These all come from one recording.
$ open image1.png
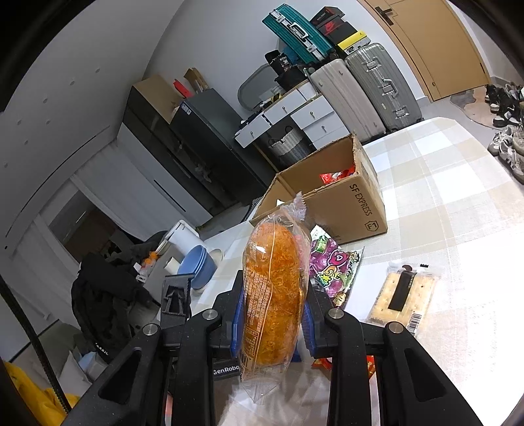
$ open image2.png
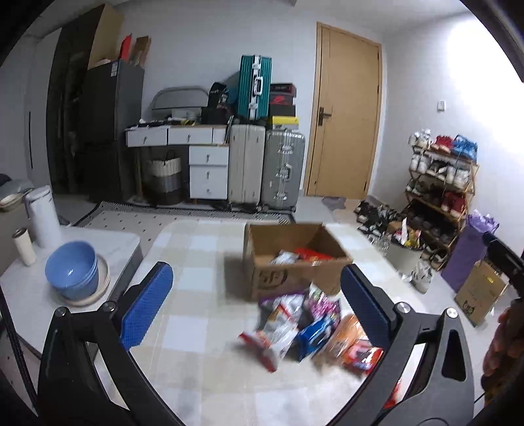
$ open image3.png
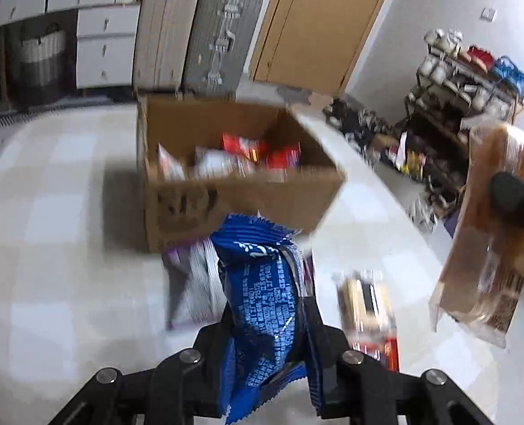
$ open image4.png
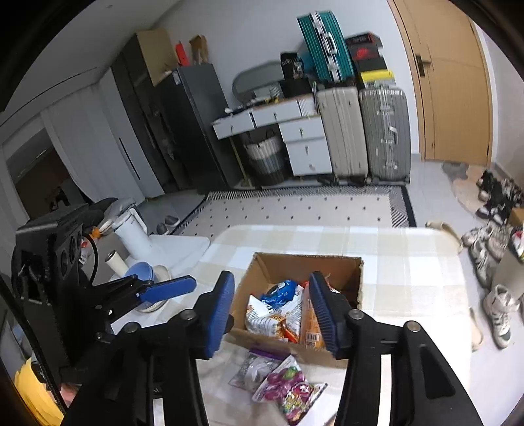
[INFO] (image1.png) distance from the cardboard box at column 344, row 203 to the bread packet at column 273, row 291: 0.21 meters
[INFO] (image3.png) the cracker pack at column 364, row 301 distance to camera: 0.33 meters
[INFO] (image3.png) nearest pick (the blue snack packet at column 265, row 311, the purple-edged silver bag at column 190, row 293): the blue snack packet
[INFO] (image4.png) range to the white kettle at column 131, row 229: 0.91 meters
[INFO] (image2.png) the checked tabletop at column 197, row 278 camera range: 0.46 meters
